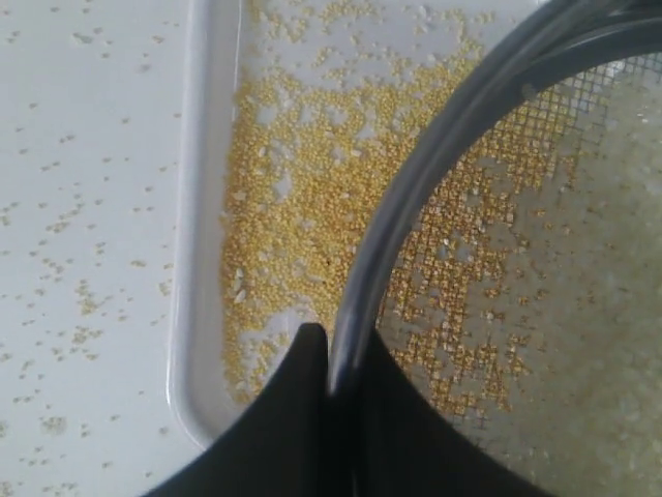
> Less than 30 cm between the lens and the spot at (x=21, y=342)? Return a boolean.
True
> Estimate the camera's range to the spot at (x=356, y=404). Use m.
0.088 m.
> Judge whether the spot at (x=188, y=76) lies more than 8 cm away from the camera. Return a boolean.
True
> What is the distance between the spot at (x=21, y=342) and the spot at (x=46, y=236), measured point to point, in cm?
3.8 cm.
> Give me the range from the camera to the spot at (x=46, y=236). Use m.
0.183 m.
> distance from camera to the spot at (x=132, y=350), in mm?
187 mm.
